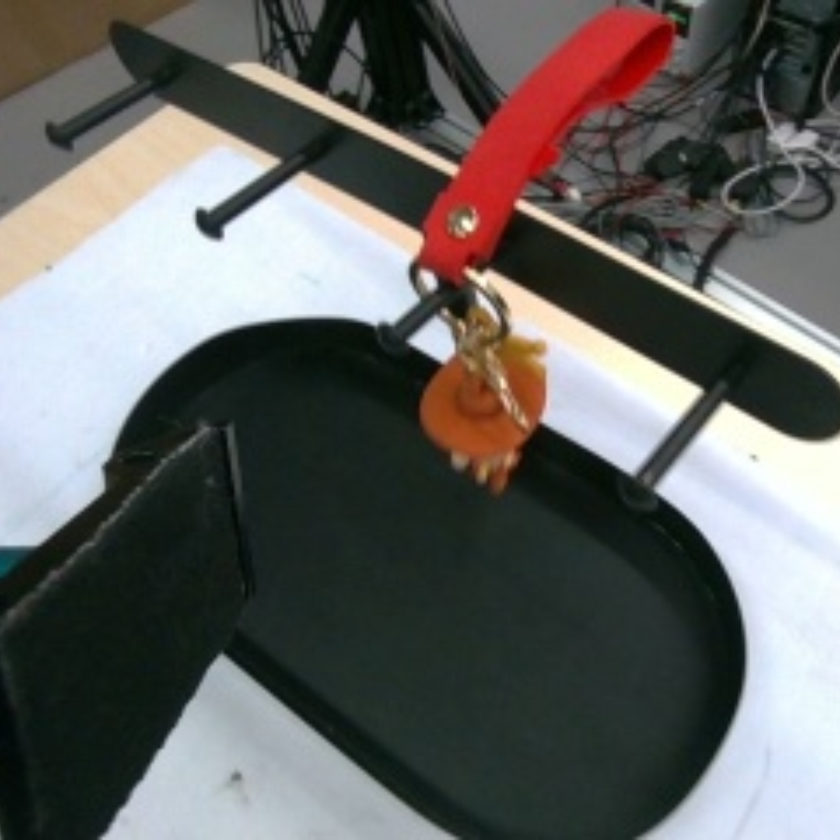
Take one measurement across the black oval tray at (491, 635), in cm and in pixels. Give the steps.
True size ≈ 29.3 cm
Edges: (148, 394), (705, 765)
Size in the image = √((705 − 148)² + (765 − 394)²) = 669 px
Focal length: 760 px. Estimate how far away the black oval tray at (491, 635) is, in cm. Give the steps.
Depth = focal length × true size ÷ size in the image = 760 × 29.3 ÷ 669 = 33.3 cm
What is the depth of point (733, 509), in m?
0.346
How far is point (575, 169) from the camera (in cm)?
134.3
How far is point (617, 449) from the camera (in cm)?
36.3
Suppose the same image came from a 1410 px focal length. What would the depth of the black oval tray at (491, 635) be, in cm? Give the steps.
Depth = focal length × true size ÷ size in the image = 1410 × 29.3 ÷ 669 = 61.8 cm
